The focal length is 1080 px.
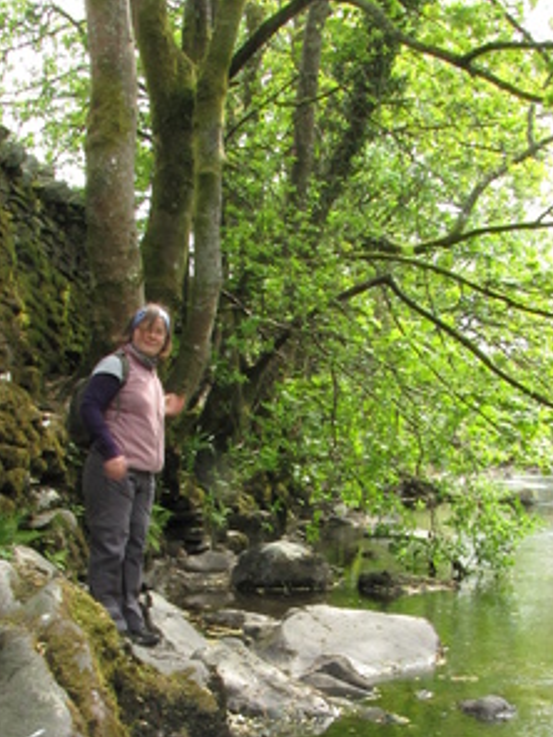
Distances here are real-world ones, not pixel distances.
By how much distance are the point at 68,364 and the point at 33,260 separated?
45.3 inches

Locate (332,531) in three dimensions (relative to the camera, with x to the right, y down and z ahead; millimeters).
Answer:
(1019, 2967, 19461)

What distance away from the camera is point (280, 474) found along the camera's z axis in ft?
51.9

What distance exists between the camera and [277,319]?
1303 centimetres

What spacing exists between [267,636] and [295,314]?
428 centimetres

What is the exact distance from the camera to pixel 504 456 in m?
12.5

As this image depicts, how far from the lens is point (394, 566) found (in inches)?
609

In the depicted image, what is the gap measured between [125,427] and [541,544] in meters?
15.0

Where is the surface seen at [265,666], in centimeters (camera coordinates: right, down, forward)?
(-9, 237, 838)

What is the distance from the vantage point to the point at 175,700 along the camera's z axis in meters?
4.44

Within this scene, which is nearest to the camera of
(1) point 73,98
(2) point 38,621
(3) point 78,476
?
(2) point 38,621

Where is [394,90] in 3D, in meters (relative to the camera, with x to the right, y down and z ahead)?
(1.44, -3.31, 13.81)

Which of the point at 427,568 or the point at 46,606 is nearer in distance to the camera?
the point at 46,606

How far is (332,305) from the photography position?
42.1 feet

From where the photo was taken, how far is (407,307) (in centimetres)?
1268

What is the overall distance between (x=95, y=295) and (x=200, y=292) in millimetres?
1402

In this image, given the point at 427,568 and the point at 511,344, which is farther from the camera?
the point at 427,568

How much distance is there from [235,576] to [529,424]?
13.7 feet

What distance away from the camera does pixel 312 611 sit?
32.3 ft

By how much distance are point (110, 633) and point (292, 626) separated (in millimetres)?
5107

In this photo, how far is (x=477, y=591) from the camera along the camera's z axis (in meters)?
13.8

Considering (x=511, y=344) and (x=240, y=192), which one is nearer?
(x=511, y=344)

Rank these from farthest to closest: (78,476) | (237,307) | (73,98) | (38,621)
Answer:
(73,98)
(237,307)
(78,476)
(38,621)
